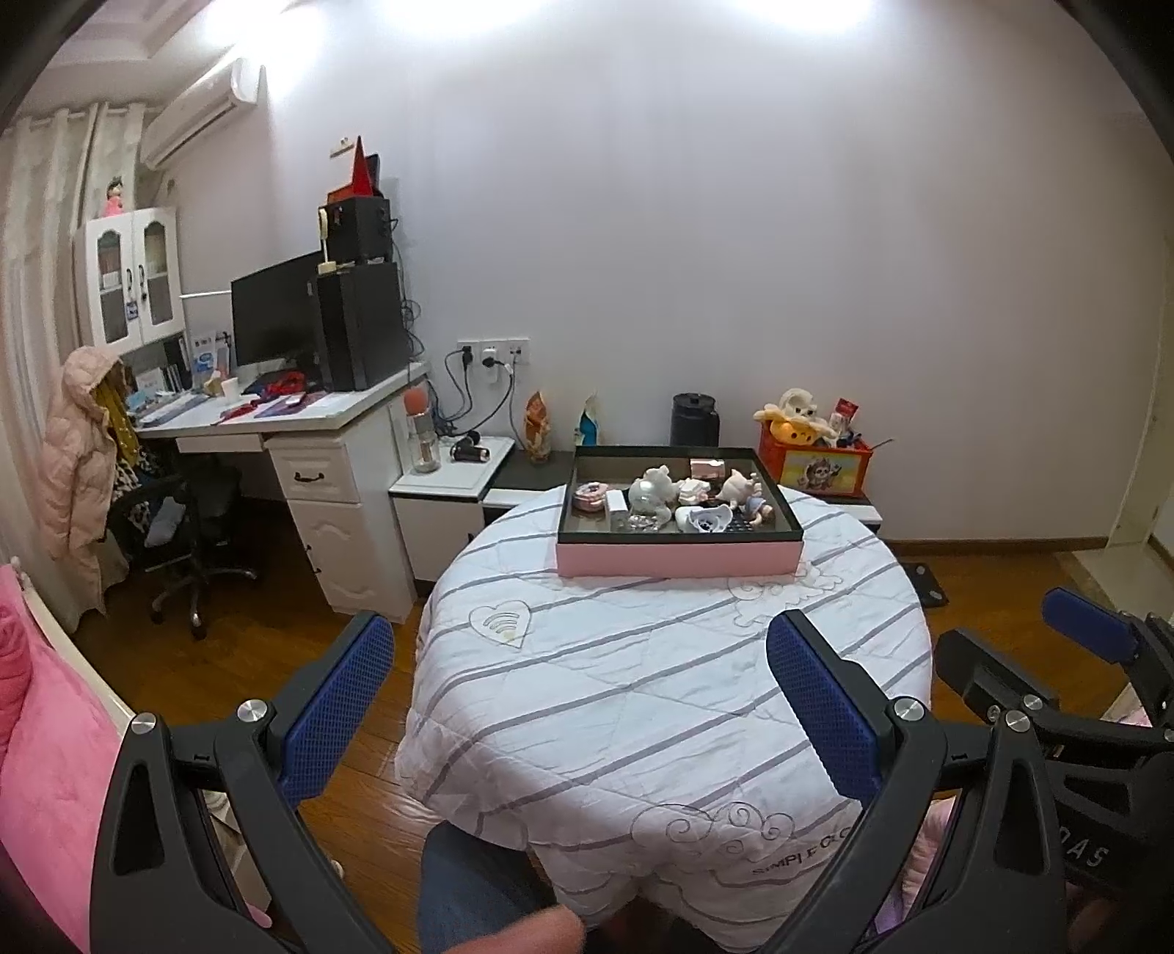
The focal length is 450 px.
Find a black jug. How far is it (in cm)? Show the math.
Pixel: (692, 417)
Opposite edges: (670, 419), (720, 420)
Size in the image = √((720 - 670)² + (420 - 419)²) = 50 px
Physical size ≈ 15.1 cm
Depth = focal length × physical size / size in the image = 450 × 15.1 / 50 = 135.9 cm
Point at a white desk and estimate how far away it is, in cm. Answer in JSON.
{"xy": [294, 434], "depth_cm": 105.7}
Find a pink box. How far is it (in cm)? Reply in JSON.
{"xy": [707, 468], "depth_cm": 64.2}
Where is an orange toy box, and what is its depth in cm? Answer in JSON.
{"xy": [813, 457], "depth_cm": 118.5}
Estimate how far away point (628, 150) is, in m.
1.083
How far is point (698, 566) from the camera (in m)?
0.489
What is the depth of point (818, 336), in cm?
124.9
